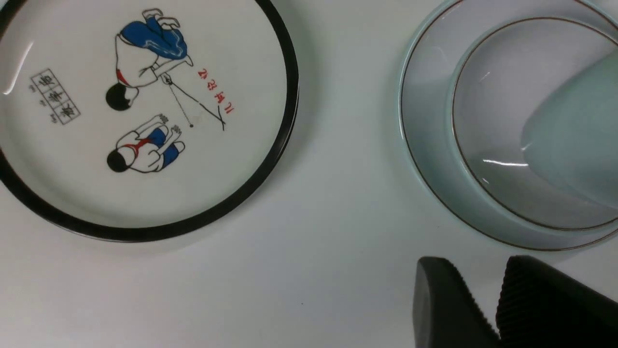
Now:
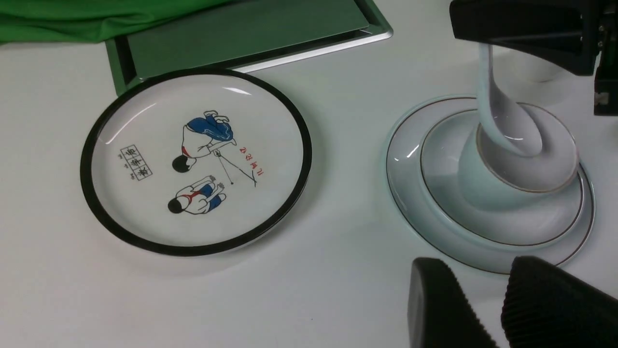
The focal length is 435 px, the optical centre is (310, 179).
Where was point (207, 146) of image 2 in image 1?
[152, 68]
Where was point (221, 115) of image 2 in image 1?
[168, 17]
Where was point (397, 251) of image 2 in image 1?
[408, 214]
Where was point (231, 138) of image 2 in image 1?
[184, 54]
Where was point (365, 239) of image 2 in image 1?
[368, 199]
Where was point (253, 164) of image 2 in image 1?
[218, 96]
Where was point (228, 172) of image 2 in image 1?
[185, 108]
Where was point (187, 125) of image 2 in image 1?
[121, 35]
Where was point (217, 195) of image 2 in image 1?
[172, 144]
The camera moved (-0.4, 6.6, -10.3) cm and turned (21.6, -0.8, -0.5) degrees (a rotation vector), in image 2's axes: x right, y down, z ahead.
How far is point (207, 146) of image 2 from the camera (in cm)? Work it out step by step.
In image 1: (152, 68)
Lens distortion: small
With the camera's turn undone = (152, 68) rotated by (-21.6, 0.8, 0.5) degrees = (163, 233)
Disparity in y = 233 - 146 = 87 px
Pixels from centre = 233 - 179 = 54 px
Depth = (focal length * move down - pixels from centre * move ahead) / disparity = (435 * 6.6 - 54 * (-10.3)) / 87 = (2871 - (-556.2)) / 87 = 3427.2 / 87 = 39.4 cm
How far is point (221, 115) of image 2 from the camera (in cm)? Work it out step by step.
In image 1: (168, 17)
Lens distortion: small
With the camera's turn undone = (168, 17) rotated by (-21.6, 0.8, 0.5) degrees = (184, 187)
Disparity in y = 187 - 115 = 72 px
Pixels from centre = 187 - 179 = 8 px
Depth = (focal length * move down - pixels from centre * move ahead) / disparity = (435 * 6.6 - 8 * (-10.3)) / 72 = (2871 - (-82.4)) / 72 = 2953.4 / 72 = 41.0 cm
